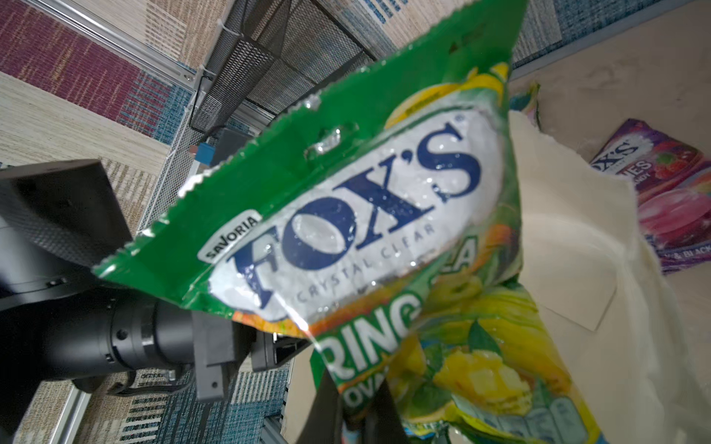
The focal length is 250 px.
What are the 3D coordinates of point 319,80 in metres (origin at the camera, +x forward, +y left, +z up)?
(0.552, 0.072, 0.288)

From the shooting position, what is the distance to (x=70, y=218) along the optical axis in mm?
129

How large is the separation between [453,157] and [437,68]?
0.020 meters

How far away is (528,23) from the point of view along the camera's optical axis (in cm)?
38.6

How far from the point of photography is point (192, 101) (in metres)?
0.583

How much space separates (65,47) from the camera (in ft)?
1.599

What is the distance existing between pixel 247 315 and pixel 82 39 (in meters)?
0.763

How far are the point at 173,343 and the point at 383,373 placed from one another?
144mm

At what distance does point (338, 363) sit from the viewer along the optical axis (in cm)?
6.5

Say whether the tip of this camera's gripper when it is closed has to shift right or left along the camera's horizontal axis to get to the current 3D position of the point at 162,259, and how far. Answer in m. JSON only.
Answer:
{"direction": "left", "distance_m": 0.051}

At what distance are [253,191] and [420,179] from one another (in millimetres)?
45

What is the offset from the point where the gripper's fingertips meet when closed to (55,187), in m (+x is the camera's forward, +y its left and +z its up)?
(0.028, 0.144, 0.065)

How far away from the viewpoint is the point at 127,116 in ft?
1.780

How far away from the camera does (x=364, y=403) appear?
6.6 cm

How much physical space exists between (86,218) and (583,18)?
0.602 m

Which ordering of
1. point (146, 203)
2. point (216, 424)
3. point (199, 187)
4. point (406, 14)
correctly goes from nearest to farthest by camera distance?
point (199, 187), point (406, 14), point (146, 203), point (216, 424)

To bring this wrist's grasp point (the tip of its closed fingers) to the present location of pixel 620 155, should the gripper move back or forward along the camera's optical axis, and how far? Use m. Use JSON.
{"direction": "forward", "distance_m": 0.186}

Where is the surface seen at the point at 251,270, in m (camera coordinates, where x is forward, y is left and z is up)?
(0.071, 0.028, -0.014)

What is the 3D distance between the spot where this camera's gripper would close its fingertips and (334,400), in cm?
2.9

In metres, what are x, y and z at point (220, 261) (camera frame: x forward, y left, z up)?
(0.075, 0.039, -0.012)

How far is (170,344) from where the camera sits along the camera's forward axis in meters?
0.149

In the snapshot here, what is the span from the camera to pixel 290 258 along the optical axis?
6.9 cm

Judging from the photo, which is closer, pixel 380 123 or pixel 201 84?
pixel 380 123

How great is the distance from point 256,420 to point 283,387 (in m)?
0.093

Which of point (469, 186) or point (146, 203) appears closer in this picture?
point (469, 186)

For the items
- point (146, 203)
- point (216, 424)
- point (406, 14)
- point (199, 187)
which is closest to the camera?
point (199, 187)

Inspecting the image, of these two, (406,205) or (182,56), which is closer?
(406,205)
